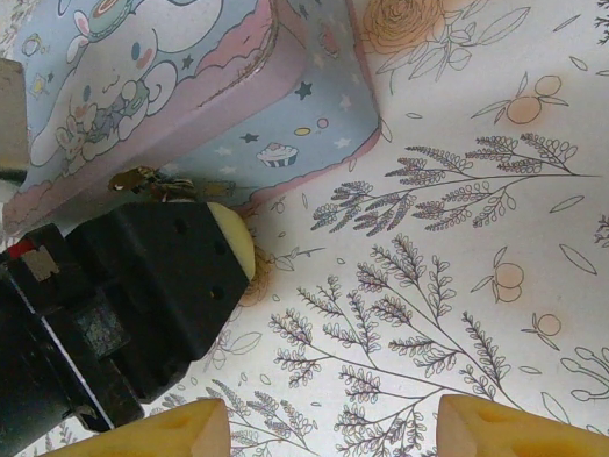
**Question:** Ignoring left-right and up-down, how far ahead of the fingers along the tool axis is the pale blue rectangular cartoon-printed tin located at (220,78)? Use inches. Just the number.
**Answer:** 3.3

**Question:** Is the pale blue rectangular cartoon-printed tin located at (220,78) positioned to the left or right of the gripper in this frame?
**Answer:** left

